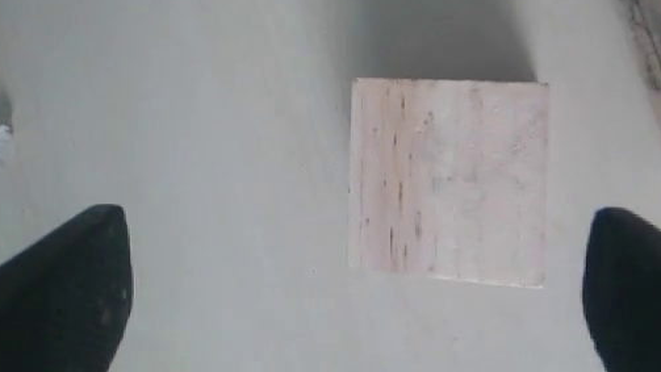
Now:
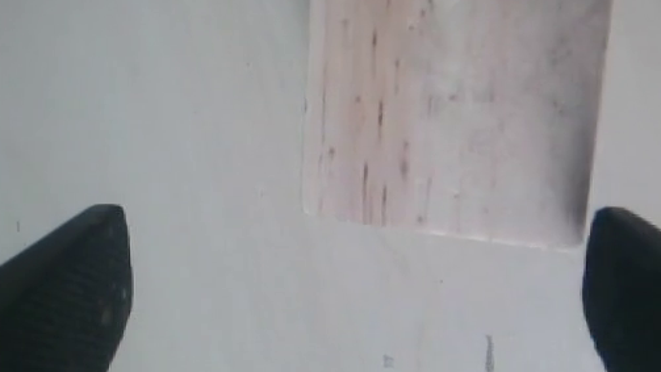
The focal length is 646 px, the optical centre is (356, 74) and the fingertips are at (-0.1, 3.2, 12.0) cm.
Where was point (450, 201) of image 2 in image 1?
[451, 254]
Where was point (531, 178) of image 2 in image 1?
[505, 234]
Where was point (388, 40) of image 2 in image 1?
[404, 141]
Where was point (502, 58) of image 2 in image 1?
[480, 151]
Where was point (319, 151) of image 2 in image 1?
[359, 221]
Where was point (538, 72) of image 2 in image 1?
[504, 160]
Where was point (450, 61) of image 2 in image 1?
[445, 154]
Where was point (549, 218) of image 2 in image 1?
[520, 263]
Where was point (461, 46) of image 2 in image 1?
[453, 144]
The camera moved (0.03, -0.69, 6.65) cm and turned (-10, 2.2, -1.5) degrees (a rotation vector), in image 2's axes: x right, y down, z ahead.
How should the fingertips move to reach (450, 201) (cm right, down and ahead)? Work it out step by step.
Same point in image 1: (451, 254)
Lens distortion: small
Without the rotation = (451, 254) rotated by (10, -2.2, 1.5) degrees = (420, 138)
Shift in y = 138 - 201 = -63 px
Pixels from centre = 138 - 74 = 64 px
Depth = (focal length · move down - pixels from centre · move ahead) / shift = (646 · (-0.69) - 64 · 6.65) / (-63) = (-445.74 - 425.6) / (-63) = -871.34 / (-63) = 13.8 cm
Right of the camera = (x - centre x) · depth / focal length = (450 - 356) · 13.8 / 646 = 2.0 cm
Down from the camera = (y - centre y) · depth / focal length = (201 - 74) · 13.8 / 646 = 2.7 cm
Offset = (right, down, depth) - fingertips = (2.0, 2.7, 13.8) - (-0.1, 3.2, 12.0) = (2.1, -0.5, 1.8) cm
Between the fingers? no
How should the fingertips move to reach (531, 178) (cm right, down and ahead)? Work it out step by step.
Same point in image 1: (505, 234)
Lens distortion: small
Without the rotation = (505, 234) rotated by (10, -2.2, 1.5) degrees = (473, 121)
Shift in x = 473 - 531 = -58 px
Pixels from centre = 473 - 356 = 117 px
Depth = (focal length · move right - pixels from centre · move ahead) / shift = (646 · 0.03 - 117 · 6.65) / (-58) = (19.38 - 778.05) / (-58) = -758.67 / (-58) = 13.1 cm
Right of the camera = (x - centre x) · depth / focal length = (531 - 356) · 13.1 / 646 = 3.5 cm
Down from the camera = (y - centre y) · depth / focal length = (178 - 74) · 13.1 / 646 = 2.1 cm
Offset = (right, down, depth) - fingertips = (3.5, 2.1, 13.1) - (-0.1, 3.2, 12.0) = (3.6, -1.1, 1.1) cm
Between the fingers? maybe
